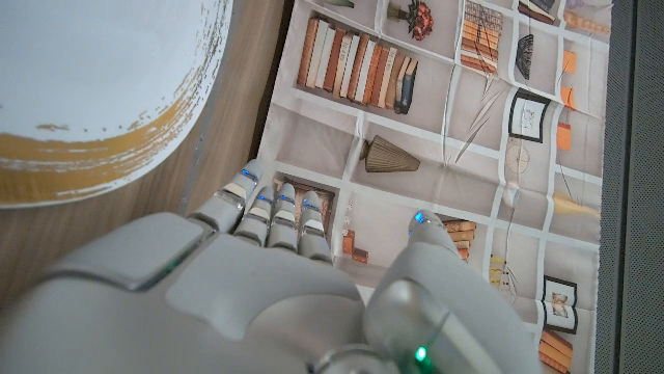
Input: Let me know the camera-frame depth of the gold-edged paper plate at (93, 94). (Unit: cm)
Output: Around 11.4cm.
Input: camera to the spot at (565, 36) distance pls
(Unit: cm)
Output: Roughly 61.4cm.
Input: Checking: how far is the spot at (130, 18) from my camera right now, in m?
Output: Its depth is about 0.125m.
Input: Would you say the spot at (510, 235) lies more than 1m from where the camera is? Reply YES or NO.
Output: NO
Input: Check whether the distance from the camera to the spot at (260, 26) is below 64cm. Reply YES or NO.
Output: YES
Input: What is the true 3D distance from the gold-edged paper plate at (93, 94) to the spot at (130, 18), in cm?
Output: Close to 4.5cm.
